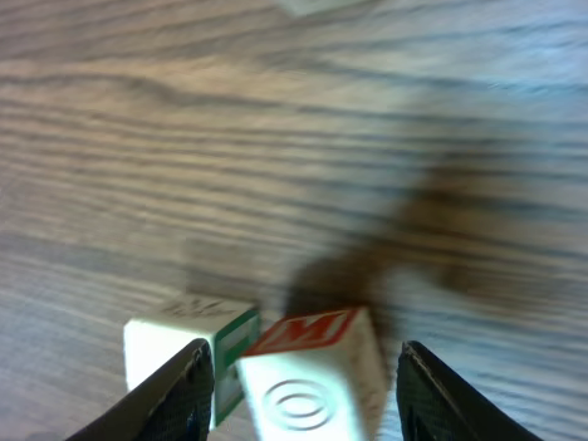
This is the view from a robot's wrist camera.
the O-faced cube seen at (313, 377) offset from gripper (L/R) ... Right: 3 mm.
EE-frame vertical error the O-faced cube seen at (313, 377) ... Down: 7 mm.
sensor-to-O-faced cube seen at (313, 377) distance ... 100 mm.
